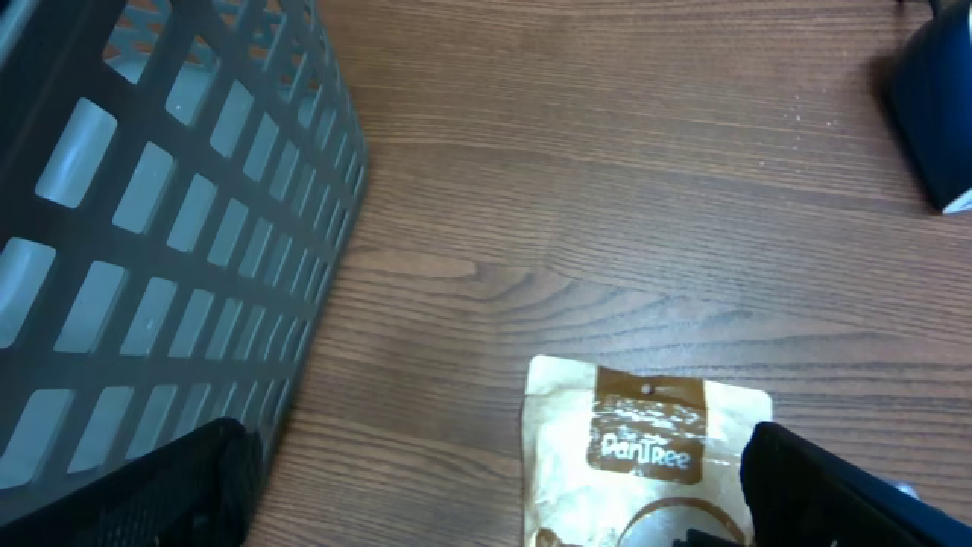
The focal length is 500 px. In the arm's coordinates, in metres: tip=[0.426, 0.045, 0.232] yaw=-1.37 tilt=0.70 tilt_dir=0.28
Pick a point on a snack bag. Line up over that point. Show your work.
Snack bag: at (635, 439)
Where the gripper would land: (507, 413)
Gap right in the image ~ 0.082 m
Gap up in the image ~ -0.016 m
Image right, in the arm's axes = (cos(yaw), sin(yaw)) = (cos(-1.37), sin(-1.37)) = (0.199, -0.980)
Image up, in the arm's axes = (-sin(yaw), cos(yaw)) = (0.980, 0.199)
Move = gap right * image right + gap up * image up = 0.082 * (0.199, -0.980) + (-0.016) * (0.980, 0.199) = (0.001, -0.084) m
Goal = tip + move = (0.426, 0.045) + (0.001, -0.084) = (0.427, -0.039) m
Distance to move = sqrt(0.001**2 + (-0.084)**2) = 0.084 m
Lined up before moving (within 0.02 m)? 0.084 >= 0.02, so no
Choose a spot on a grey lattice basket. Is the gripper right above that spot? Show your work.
Grey lattice basket: at (184, 151)
Where the gripper would land: (507, 413)
Gap right in the image ~ -0.103 m
Gap up in the image ~ 0.088 m
Image right, in the arm's axes = (cos(yaw), sin(yaw)) = (cos(-1.37), sin(-1.37)) = (0.199, -0.980)
Image up, in the arm's axes = (-sin(yaw), cos(yaw)) = (0.980, 0.199)
Move = gap right * image right + gap up * image up = -0.103 * (0.199, -0.980) + 0.088 * (0.980, 0.199) = (0.066, 0.118) m
Goal = tip + move = (0.426, 0.045) + (0.066, 0.118) = (0.492, 0.163) m
Distance to move = sqrt(0.066**2 + 0.118**2) = 0.135 m
Lined up (within 0.02 m)? 0.135 >= 0.02, so no
